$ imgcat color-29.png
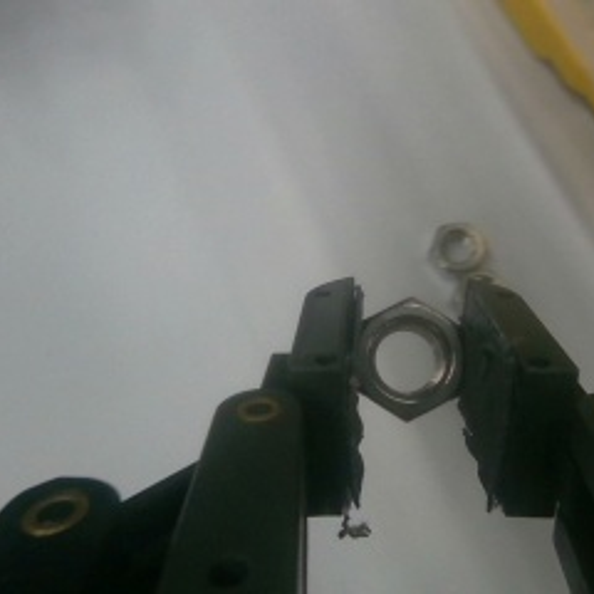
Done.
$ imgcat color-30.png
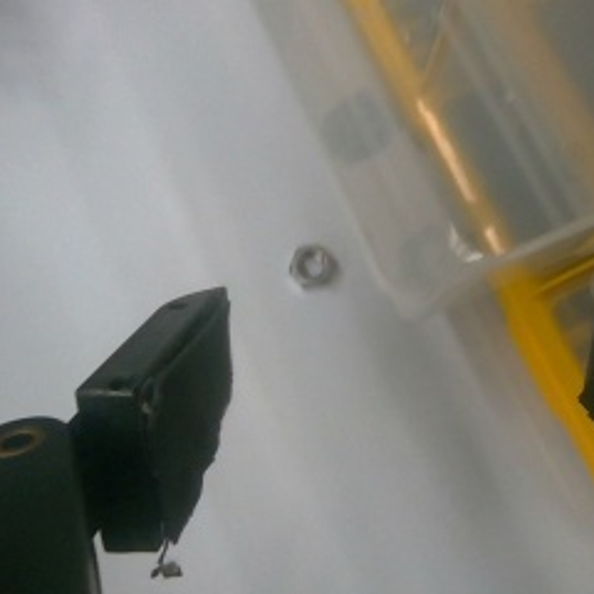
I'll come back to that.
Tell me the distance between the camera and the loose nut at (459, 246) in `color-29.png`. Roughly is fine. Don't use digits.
twenty-three centimetres
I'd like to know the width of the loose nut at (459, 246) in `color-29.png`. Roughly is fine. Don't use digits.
two centimetres
